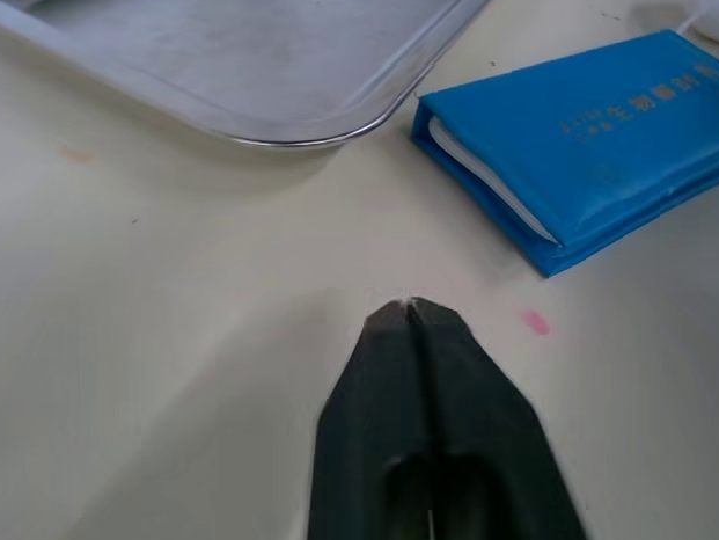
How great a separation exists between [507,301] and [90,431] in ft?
0.416

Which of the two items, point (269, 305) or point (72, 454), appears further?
point (269, 305)

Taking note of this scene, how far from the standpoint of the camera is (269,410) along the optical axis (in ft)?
0.392

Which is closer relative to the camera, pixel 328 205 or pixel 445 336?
pixel 445 336

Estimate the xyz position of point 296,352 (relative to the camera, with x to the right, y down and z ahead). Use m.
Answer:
(-0.018, 0.024, 0.130)

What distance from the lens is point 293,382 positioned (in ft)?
0.408

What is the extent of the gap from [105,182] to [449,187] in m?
0.125

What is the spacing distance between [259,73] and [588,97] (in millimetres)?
144

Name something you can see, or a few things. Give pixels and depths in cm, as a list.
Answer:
- pack (595, 140): 17.0 cm

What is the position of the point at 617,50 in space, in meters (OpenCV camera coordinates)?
(0.126, -0.107, 0.216)

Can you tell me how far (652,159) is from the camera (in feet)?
0.548

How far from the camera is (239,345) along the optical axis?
5.10 inches

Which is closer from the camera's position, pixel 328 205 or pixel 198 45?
pixel 328 205

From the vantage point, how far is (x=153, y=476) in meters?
0.108

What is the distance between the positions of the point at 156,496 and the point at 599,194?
0.160 m

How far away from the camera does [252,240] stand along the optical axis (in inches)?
5.88

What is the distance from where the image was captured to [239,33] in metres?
0.222

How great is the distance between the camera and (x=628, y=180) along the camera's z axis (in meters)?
0.159
